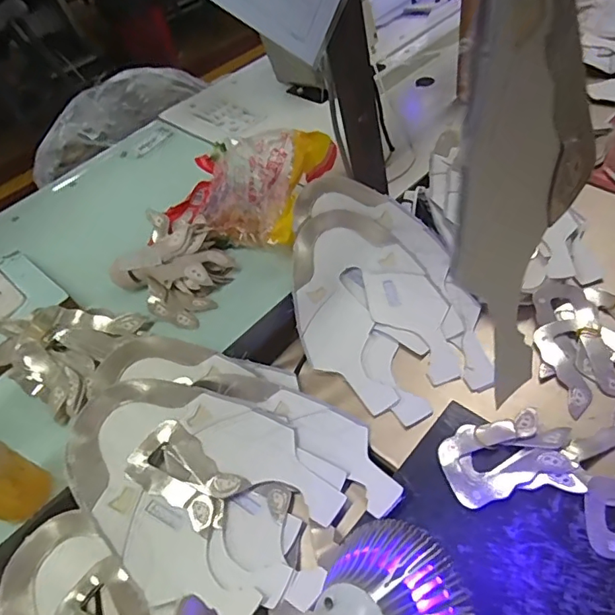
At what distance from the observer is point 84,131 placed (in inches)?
45.90

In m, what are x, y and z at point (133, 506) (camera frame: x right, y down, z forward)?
(-0.155, 0.184, 0.497)

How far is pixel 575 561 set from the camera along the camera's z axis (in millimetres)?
374

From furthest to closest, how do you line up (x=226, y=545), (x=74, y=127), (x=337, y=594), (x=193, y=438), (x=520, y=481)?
(x=74, y=127) → (x=193, y=438) → (x=226, y=545) → (x=520, y=481) → (x=337, y=594)

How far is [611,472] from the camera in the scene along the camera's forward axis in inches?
17.02

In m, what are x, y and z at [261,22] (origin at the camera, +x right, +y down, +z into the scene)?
(-0.039, -0.262, 0.487)

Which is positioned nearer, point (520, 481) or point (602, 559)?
point (602, 559)

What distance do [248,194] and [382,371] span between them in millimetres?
312

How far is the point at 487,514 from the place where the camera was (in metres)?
0.414

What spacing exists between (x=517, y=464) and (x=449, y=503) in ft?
0.228

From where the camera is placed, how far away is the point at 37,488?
0.511 m

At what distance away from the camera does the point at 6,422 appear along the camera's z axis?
0.597 metres

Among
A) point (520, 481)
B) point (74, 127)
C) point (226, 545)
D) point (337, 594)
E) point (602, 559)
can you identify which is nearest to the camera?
point (337, 594)

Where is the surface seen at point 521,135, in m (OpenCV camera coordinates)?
(0.087, -0.070, 0.197)

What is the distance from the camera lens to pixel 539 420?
0.468m

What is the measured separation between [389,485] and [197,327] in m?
0.309

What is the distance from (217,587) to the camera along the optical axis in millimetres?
450

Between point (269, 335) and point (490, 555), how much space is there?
0.330 meters

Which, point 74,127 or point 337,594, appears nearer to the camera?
point 337,594

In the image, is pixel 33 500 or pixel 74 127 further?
pixel 74 127

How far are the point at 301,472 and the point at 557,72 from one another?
1.362 feet

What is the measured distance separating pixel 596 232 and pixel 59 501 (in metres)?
0.652

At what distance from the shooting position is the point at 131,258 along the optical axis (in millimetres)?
675
